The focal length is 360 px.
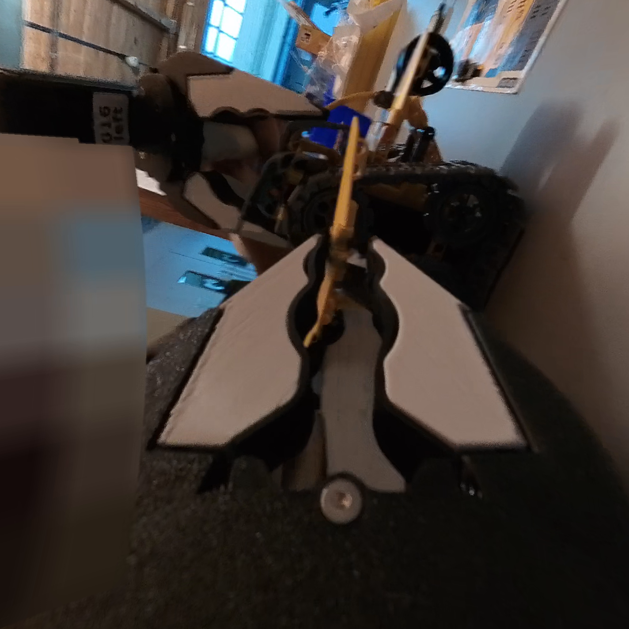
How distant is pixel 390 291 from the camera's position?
0.101 meters

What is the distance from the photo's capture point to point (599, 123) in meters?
0.128

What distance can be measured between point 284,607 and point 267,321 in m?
0.057

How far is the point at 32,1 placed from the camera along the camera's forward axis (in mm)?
3067

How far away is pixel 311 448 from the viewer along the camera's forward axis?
374 mm

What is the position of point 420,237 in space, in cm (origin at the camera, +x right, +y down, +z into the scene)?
(6.3, -4.5, 19.9)

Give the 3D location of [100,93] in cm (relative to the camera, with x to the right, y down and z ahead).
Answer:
(-13.6, -14.4, 23.0)

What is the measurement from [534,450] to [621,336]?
0.075 m

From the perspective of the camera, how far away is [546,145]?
156 mm

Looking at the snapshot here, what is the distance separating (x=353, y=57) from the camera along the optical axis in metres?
0.768

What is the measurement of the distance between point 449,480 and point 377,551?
0.017 metres

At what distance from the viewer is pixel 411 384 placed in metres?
0.075

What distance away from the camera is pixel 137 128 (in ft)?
0.857

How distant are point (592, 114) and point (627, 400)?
119 mm

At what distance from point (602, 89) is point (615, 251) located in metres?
0.078

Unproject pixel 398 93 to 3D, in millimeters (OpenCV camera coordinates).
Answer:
(45, -117, 172)

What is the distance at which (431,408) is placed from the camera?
7.0 cm

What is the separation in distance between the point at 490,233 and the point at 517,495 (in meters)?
0.146
